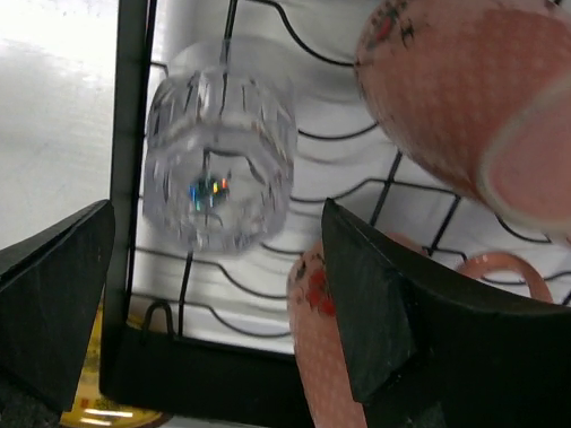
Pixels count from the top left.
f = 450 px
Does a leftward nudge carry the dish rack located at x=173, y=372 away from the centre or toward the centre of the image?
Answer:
Away from the centre.
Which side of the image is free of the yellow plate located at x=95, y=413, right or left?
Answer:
Right.
